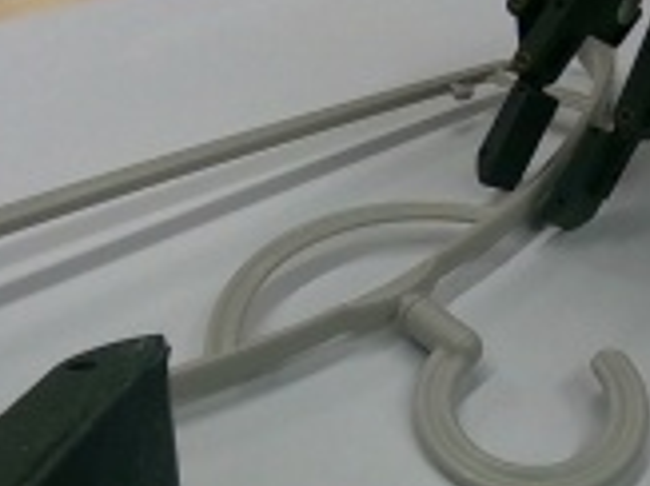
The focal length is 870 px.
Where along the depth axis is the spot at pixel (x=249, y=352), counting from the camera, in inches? Estimated at 9.8 inches.
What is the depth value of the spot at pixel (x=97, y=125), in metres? It's 0.382 metres away.
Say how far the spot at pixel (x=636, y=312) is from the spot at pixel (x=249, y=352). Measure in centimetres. Looks like 13.0 centimetres.
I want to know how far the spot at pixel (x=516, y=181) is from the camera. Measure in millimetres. It's 327 millimetres away.
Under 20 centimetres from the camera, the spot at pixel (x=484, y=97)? No
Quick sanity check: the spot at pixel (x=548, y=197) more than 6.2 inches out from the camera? Yes
